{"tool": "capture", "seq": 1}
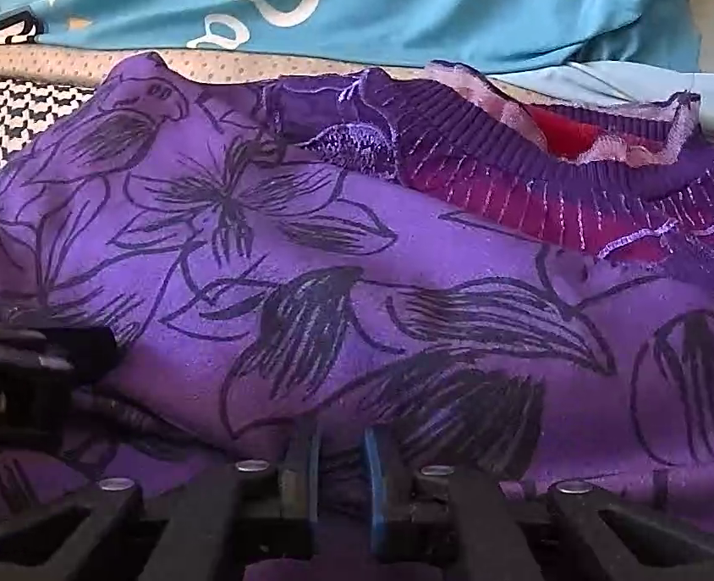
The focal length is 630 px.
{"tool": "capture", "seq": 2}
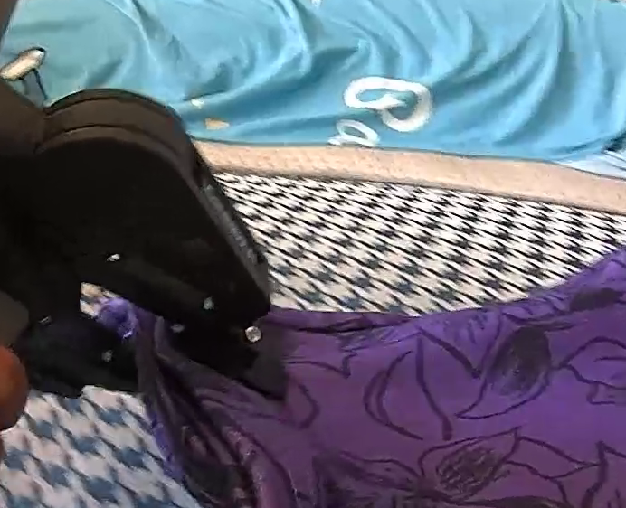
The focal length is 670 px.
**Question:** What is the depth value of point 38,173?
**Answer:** About 5.1 inches.

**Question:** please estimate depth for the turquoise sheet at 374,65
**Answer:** About 22.3 inches.

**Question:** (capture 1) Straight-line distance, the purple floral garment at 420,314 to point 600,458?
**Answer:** About 2.5 inches.

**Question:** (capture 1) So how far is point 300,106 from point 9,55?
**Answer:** About 11.0 inches.

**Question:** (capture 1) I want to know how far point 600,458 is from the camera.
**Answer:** About 6.0 inches.

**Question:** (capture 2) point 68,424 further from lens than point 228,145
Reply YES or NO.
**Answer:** NO.

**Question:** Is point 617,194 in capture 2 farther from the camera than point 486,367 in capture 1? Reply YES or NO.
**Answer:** YES.

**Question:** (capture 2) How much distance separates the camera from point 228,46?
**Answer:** About 23.9 inches.

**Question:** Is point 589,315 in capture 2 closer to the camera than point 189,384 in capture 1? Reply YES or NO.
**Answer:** NO.

